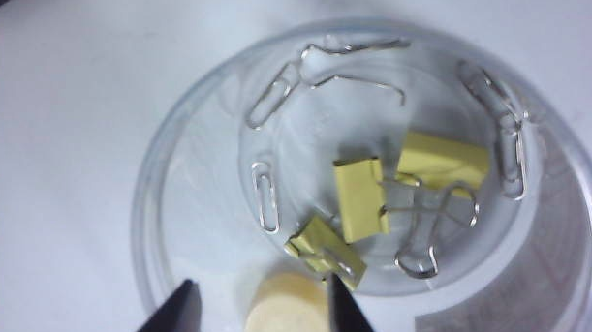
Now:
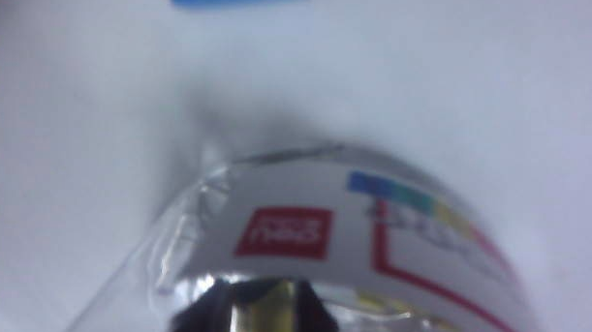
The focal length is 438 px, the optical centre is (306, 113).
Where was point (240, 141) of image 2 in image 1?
[345, 2]
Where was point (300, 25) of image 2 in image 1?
out of view
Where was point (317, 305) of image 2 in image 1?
on the gripper
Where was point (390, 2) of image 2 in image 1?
out of view
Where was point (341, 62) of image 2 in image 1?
out of view
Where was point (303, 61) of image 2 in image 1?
out of view
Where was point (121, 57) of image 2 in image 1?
out of view
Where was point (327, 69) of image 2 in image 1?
out of view
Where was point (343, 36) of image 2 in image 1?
out of view
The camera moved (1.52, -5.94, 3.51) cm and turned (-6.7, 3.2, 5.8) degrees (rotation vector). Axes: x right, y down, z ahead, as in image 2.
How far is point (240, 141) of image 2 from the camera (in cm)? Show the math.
Match in image 1: (345, 2)
Lens distortion: small
Corrected for the turn = (345, 2) rotated by (6.7, -3.2, -5.8) degrees = (307, -56)
Shift in y = -56 - 141 = -197 px
Pixels from centre = -56 - 113 = -169 px
Depth = (focal length · move down - pixels from centre · move ahead) / shift = (438 · (-5.94) - (-169) · 3.51) / (-197) = (-2601.72 - (-593.19)) / (-197) = -2008.53 / (-197) = 10.2 cm
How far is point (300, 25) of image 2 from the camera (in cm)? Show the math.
Match in image 1: out of view, so can't triangulate
Depth by eye ≈ 9.0 cm
